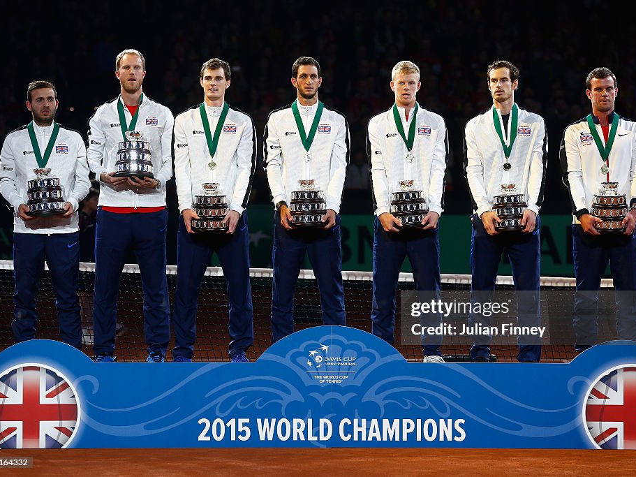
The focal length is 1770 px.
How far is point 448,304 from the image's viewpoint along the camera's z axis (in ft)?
38.7

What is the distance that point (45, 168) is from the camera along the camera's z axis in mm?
13797

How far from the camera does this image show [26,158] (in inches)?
547

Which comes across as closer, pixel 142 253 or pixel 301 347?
pixel 301 347

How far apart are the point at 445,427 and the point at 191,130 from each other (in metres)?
3.49

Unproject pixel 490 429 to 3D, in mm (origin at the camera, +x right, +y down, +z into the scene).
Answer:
(1075, 1193, 11032)

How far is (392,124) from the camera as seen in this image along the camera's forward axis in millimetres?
13606

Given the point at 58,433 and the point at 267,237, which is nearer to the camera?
the point at 58,433

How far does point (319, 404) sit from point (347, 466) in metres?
0.43

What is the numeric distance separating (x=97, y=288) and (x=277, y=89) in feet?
51.2

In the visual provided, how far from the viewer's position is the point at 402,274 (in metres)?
16.3

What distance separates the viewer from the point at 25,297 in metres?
13.6

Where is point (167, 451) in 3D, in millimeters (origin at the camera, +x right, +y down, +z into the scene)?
(-987, 1393, 11593)

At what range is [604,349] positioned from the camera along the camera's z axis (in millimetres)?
11089

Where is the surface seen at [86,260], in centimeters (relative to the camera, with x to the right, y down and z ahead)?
(-266, 26, 2036)

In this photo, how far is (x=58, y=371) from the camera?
11.0m

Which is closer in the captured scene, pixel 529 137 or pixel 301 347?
pixel 301 347

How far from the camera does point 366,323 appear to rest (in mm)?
19419

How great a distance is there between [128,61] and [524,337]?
367cm

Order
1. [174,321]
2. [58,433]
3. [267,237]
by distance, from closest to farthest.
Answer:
[58,433]
[174,321]
[267,237]

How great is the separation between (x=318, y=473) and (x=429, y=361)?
6.85 feet

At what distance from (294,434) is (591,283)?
3.56 m

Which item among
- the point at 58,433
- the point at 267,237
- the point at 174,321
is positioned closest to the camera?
the point at 58,433
